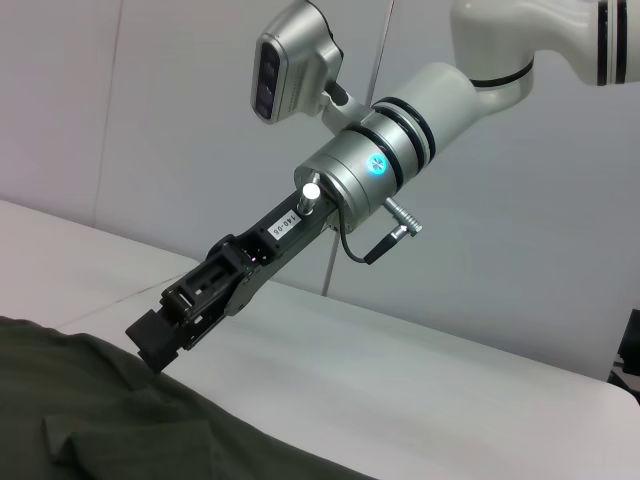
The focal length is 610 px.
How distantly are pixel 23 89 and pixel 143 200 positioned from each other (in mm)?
248

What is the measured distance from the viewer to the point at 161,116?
87.0 centimetres

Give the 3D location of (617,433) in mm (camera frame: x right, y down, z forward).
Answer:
(303, 190, 613)

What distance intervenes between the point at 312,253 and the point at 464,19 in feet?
1.48

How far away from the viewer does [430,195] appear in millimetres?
786

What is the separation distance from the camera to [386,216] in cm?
80.2

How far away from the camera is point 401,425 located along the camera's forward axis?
535 mm

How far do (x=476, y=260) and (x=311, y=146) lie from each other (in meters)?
0.26

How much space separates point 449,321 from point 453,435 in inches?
11.20

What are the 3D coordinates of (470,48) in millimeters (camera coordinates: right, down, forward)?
(116, -145, 455)

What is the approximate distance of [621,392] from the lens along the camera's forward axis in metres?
0.72

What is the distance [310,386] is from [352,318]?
21.8 centimetres

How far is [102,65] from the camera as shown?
88.0cm

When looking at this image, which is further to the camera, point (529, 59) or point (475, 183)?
point (475, 183)

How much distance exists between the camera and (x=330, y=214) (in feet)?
1.44

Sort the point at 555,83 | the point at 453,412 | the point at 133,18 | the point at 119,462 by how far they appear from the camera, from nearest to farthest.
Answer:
the point at 119,462
the point at 453,412
the point at 555,83
the point at 133,18

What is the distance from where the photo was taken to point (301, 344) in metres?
0.66

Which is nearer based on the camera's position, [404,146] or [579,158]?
[404,146]

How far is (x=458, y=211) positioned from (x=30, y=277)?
0.52m

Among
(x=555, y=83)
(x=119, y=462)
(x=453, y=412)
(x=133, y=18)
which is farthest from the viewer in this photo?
(x=133, y=18)

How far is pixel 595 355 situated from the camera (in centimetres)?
77.0

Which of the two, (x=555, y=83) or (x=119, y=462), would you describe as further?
(x=555, y=83)

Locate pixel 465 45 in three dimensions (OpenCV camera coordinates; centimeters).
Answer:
(11.3, -14.8, 45.8)
